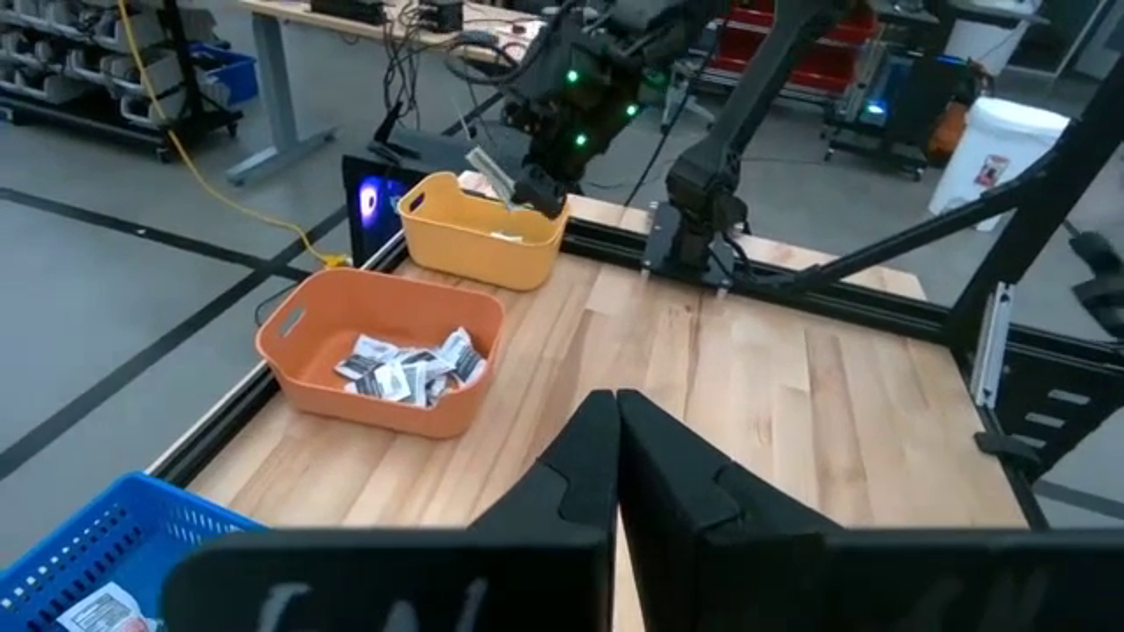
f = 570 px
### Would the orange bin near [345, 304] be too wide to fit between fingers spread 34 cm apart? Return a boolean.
False

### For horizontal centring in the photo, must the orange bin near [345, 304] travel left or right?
Right

